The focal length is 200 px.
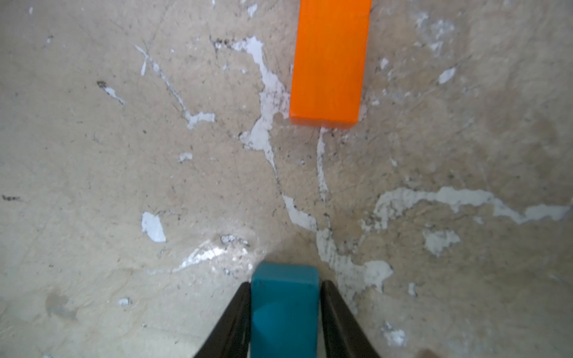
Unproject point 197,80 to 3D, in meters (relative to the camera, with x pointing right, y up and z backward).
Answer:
(-0.045, 0.047, -0.104)

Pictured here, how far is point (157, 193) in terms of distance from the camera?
10.8cm

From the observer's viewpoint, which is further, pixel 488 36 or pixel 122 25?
pixel 122 25

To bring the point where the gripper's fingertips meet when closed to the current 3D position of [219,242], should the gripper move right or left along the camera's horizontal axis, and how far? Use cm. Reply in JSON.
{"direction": "left", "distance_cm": 3.4}

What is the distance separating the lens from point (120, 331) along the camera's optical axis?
0.112m

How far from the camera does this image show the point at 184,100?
10.5 cm

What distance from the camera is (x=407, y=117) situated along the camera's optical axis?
0.093 metres

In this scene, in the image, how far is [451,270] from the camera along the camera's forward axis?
9.1cm

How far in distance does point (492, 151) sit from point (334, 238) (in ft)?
0.256

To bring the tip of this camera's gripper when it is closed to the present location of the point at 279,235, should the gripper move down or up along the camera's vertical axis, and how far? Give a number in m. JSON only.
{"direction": "up", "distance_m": 0.024}

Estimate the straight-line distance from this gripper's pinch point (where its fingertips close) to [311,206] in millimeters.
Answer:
40

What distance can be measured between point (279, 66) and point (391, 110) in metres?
0.057

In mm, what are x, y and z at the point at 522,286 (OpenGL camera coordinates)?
(104, -44, -88)

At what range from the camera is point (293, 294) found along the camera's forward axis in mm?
85

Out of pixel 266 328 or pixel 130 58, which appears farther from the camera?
pixel 130 58

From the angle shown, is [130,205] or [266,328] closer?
[266,328]

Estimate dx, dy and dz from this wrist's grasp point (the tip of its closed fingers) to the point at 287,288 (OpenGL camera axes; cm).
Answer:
(0.1, 0.8, 1.0)

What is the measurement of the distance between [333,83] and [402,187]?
2.13 inches

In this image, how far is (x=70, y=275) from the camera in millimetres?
115

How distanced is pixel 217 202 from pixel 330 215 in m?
0.057

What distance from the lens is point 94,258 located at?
0.371 ft

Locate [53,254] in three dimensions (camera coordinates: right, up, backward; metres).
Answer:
(-0.134, -0.041, -0.116)

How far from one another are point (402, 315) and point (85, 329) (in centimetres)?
17.2

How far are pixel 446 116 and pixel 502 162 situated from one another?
30mm

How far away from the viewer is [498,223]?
8.9cm
